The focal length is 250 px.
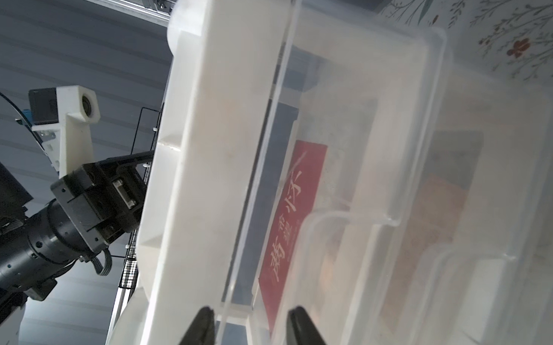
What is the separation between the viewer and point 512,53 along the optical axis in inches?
8.69

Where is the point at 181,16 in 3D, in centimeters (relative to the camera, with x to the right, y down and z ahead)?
(-4.4, -6.8, 11.5)

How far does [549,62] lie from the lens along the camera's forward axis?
0.20m

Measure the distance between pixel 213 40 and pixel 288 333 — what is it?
0.340 ft

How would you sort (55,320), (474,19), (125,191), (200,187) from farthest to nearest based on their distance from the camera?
(55,320)
(474,19)
(125,191)
(200,187)

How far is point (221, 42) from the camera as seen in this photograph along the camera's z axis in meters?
0.09

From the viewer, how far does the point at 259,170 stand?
0.10m

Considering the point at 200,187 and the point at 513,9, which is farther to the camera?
the point at 513,9

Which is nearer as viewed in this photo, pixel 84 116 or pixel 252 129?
pixel 252 129

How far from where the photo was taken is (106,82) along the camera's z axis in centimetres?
59.6

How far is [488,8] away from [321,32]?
0.812 feet

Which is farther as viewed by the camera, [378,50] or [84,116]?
[84,116]

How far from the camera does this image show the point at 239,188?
3.95 inches

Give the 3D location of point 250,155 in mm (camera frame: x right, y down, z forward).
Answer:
(-11, -6, 100)

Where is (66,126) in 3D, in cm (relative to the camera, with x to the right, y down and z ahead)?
(-19.2, -3.9, 21.4)

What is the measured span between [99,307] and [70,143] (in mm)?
550

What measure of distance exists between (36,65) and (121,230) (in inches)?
24.62

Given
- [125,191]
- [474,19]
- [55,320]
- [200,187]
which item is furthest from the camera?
[55,320]

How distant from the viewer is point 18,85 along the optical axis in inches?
21.79

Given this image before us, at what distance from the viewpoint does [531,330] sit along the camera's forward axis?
166mm

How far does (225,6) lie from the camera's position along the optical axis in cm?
9.2

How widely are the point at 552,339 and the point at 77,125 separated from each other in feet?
1.24

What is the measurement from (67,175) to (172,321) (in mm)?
172
